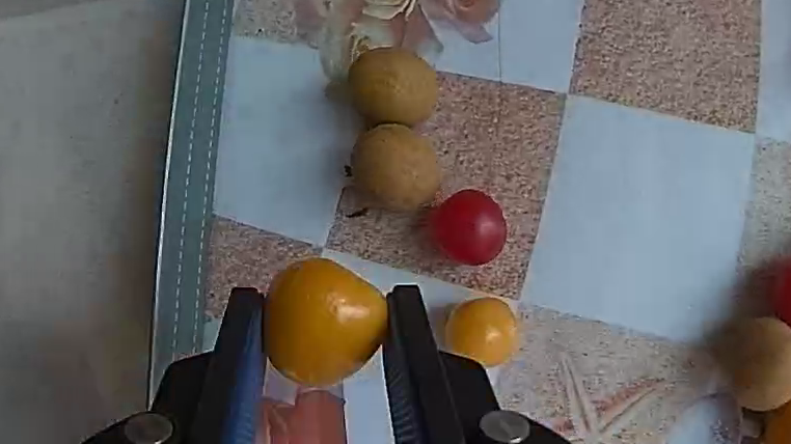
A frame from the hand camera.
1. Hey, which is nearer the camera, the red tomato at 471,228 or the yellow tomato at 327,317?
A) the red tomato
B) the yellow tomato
B) the yellow tomato
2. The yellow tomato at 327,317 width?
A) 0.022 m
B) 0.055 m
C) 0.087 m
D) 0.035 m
A) 0.022 m
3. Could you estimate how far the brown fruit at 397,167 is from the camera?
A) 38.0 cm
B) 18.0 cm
B) 18.0 cm
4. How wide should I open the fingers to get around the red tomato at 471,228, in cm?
2.0 cm
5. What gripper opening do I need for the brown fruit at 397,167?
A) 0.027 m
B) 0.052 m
A) 0.027 m
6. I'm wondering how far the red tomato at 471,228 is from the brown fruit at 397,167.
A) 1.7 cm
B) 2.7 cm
B) 2.7 cm
